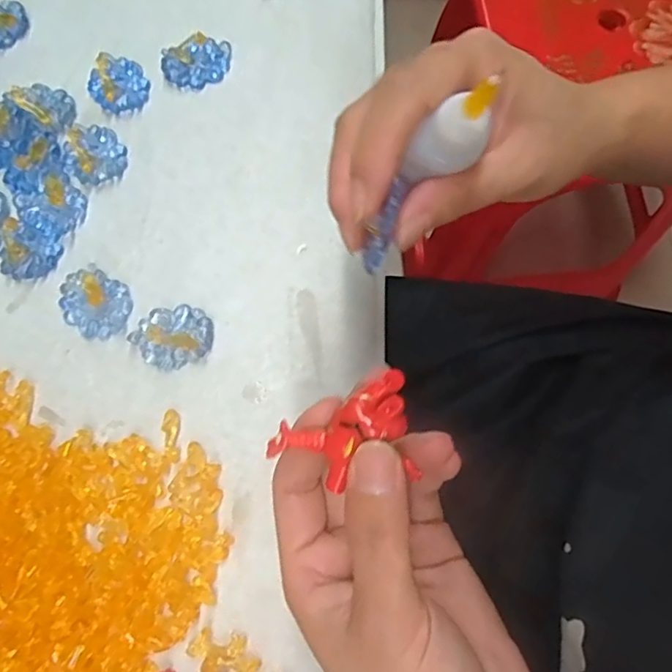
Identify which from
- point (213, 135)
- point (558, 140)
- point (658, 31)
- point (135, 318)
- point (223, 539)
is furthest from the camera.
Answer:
point (658, 31)

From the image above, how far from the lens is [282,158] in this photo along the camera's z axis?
290 millimetres

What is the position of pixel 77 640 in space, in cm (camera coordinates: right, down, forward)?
(-10.1, 12.0, 21.4)

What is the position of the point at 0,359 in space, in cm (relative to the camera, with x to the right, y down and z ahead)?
(-16.1, 1.1, 26.1)

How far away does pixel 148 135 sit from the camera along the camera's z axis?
0.972 feet

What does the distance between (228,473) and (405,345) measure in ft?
0.565

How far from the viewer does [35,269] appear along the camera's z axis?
0.892 ft

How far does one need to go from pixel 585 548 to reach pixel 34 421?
0.246m

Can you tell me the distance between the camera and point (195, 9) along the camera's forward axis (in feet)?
1.030

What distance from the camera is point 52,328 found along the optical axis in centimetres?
26.6

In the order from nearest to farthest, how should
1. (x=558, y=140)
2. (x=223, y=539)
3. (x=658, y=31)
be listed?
(x=558, y=140), (x=223, y=539), (x=658, y=31)

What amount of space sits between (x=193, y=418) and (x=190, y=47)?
20.6 cm

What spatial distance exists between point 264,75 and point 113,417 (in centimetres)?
20.3

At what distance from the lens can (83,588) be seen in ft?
0.743

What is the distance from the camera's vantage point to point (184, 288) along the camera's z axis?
0.271m

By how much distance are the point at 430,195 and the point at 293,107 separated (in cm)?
14.9

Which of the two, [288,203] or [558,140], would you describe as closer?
[558,140]

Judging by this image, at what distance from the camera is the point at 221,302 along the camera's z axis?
0.883 feet

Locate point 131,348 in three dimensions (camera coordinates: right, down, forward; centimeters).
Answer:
(-9.9, 0.6, 26.3)

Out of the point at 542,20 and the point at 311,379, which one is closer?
the point at 311,379

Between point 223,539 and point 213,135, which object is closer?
point 223,539

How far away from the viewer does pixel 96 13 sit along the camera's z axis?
0.314m

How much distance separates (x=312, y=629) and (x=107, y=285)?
0.609 ft
